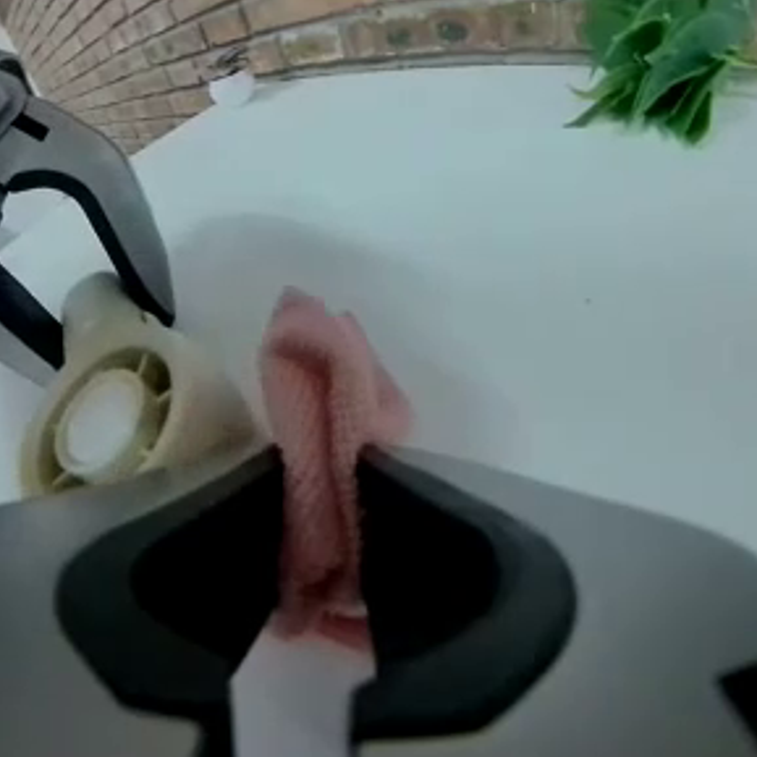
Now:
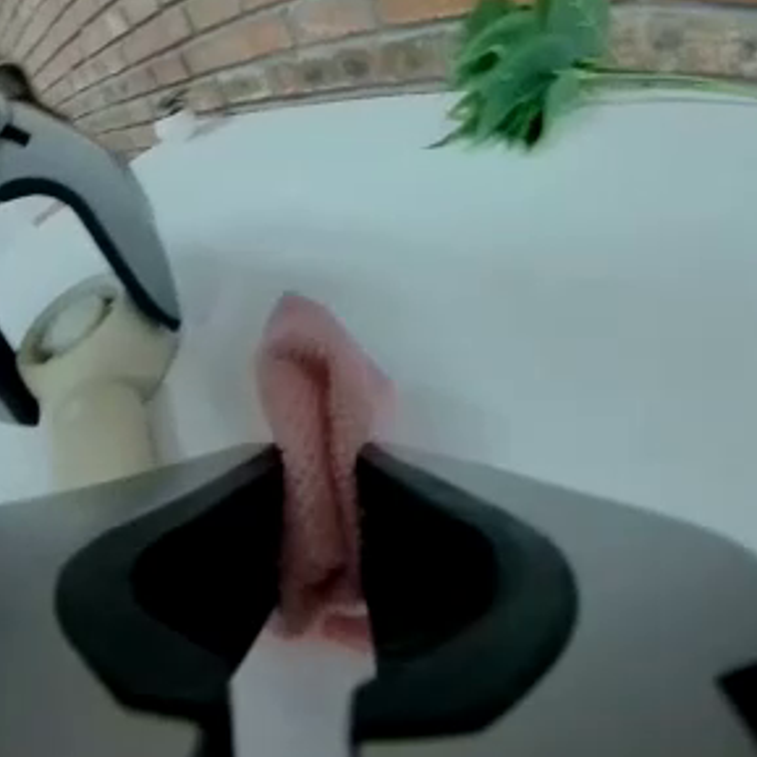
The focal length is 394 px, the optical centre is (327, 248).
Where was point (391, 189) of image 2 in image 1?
[540, 172]
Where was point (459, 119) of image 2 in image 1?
[595, 99]
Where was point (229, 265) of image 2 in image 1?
[343, 254]
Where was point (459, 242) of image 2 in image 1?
[654, 245]
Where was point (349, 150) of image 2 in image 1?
[464, 121]
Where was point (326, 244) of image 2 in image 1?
[477, 235]
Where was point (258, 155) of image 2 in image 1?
[343, 122]
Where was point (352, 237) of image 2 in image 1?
[510, 227]
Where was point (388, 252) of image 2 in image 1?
[569, 252]
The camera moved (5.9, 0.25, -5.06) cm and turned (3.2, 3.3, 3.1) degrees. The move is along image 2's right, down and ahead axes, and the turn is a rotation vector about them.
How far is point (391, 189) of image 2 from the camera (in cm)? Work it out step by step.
Match in image 1: (540, 172)
Lens distortion: too large to triangulate
Depth ≈ 25.5 cm
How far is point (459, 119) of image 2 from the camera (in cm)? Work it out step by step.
Match in image 1: (595, 99)
Lens distortion: too large to triangulate
Depth ≈ 31.0 cm
